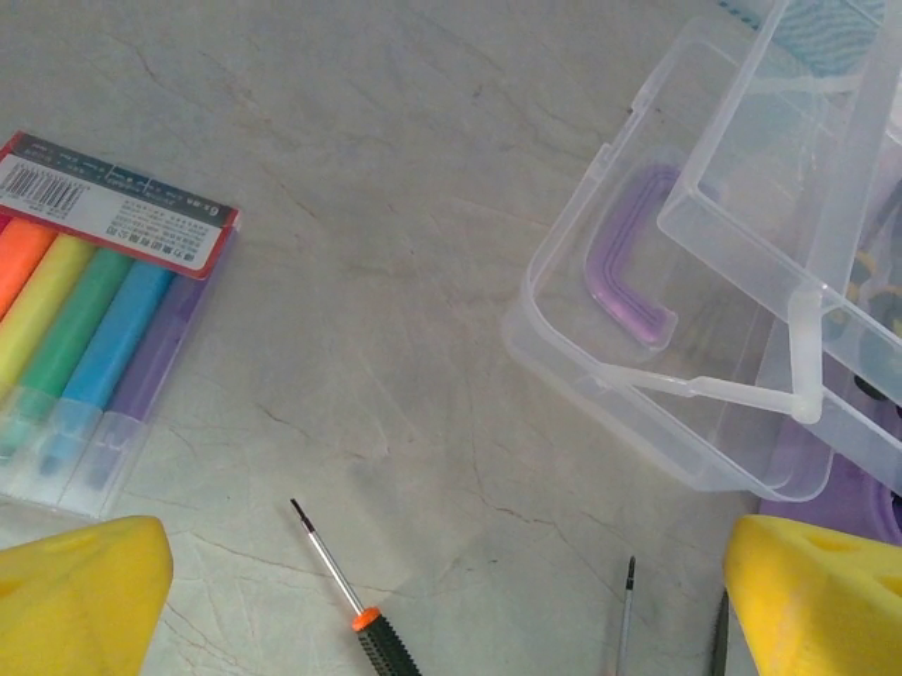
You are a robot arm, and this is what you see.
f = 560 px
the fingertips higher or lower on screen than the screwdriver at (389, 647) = higher
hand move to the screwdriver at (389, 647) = left: 20 mm; down: 117 mm; forward: 63 mm
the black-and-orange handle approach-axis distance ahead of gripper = 70 mm
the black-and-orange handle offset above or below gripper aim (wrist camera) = down: 111 mm
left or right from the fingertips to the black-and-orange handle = left
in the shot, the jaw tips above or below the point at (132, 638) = above
